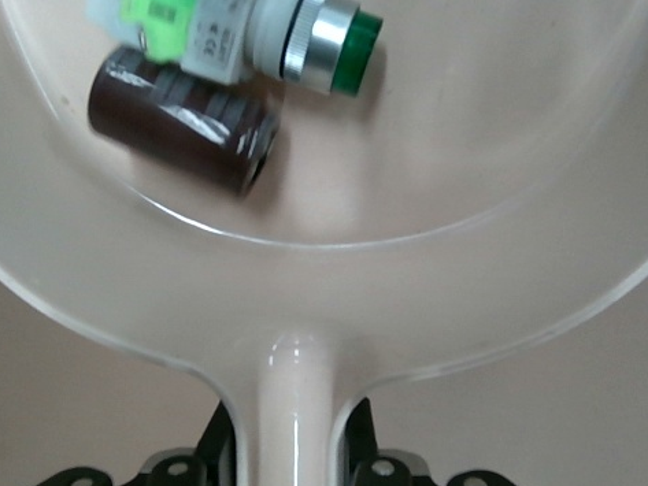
Depth to the cylinder seen at (x=185, y=123), please.
6.9 inches.
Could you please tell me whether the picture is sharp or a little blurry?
The picture is a little soft and blurry, so fine details are hard to read.
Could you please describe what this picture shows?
A black gripper holds the handle of a pale, shallow, round pan-like dish containing a dark brown cylinder and a push-button-like part with a green end.
Does the point at (x=50, y=186) fall at a range of less than 4 inches from the camera? (yes/no)
No.
The point at (x=387, y=43) is it farther from camera than the point at (x=118, y=341)? (yes/no)
Yes.
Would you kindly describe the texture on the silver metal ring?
Part of the silver ring has fine parallel ridges around it.
